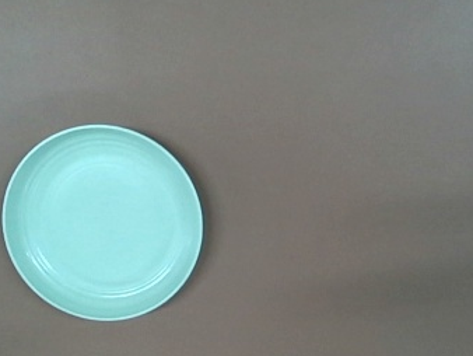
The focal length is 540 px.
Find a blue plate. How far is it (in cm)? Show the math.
Location: (102, 222)
Edge pixels: (3, 222), (202, 222)
Apparent size = 202 - 3 = 199 px
Actual size ≈ 19.8 cm
Depth = focal length × actual size / apparent size = 540 × 19.8 / 199 = 53.7 cm
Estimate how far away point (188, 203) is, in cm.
53.7
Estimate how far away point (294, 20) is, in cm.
51.4
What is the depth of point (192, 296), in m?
0.58
